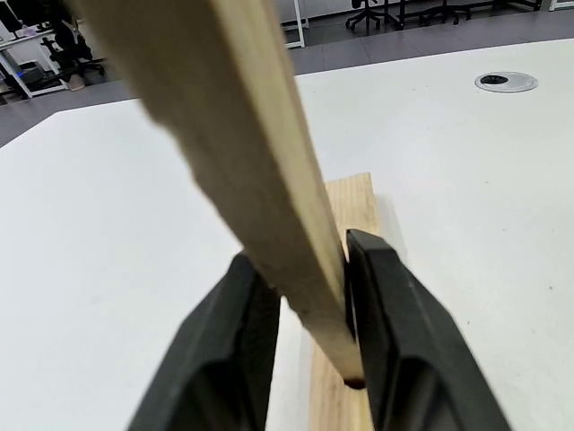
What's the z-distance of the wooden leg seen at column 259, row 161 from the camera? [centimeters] 4.5
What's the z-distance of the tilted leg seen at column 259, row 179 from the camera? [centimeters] 4.7
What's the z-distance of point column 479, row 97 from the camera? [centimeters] 31.5
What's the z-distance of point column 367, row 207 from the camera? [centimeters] 18.1
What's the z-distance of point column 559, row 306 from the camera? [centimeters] 13.7
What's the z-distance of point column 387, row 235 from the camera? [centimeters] 18.7
